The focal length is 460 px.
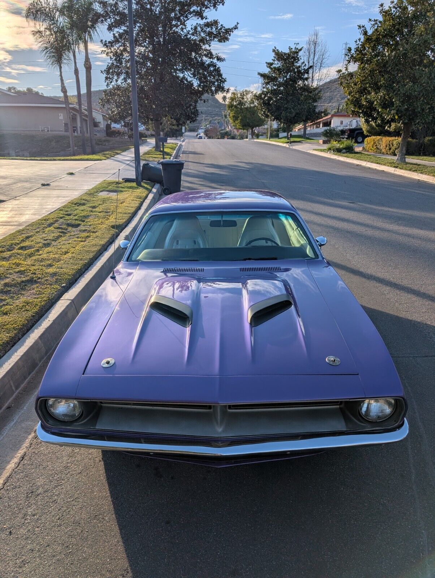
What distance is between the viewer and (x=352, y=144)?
97.4ft

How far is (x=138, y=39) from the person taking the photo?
24.2m

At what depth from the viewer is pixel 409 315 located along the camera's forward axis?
5078 mm

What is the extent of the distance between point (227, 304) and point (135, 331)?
2.10 feet

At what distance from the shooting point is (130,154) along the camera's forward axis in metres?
25.5

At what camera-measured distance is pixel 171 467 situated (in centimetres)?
288

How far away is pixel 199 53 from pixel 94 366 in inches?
1036

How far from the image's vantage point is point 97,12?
25734mm

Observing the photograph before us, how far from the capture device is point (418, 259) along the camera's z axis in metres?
7.19

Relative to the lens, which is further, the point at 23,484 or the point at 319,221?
the point at 319,221

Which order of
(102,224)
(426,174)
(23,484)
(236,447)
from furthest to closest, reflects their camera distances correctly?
1. (426,174)
2. (102,224)
3. (23,484)
4. (236,447)

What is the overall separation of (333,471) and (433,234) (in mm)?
7166

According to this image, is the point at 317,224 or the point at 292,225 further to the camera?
the point at 317,224

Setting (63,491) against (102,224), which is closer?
(63,491)

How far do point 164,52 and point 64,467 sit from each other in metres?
25.0

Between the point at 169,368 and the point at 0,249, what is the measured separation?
5545mm

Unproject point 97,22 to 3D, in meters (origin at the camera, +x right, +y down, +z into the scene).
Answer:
(-6.79, -15.09, 25.81)

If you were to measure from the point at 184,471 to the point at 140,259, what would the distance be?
1.85m

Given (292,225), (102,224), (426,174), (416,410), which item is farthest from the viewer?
(426,174)

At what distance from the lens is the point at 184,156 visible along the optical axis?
26.3 m

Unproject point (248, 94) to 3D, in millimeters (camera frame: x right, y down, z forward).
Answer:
(5126, -32283, 75750)

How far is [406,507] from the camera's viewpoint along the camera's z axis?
2.55m

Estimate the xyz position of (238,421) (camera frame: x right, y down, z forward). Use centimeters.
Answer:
(11, 69, 240)
